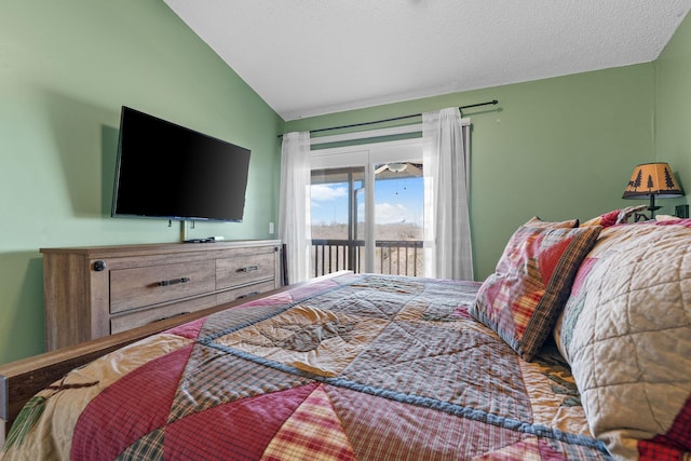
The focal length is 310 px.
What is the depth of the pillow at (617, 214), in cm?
107.5
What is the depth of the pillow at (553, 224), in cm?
122.9
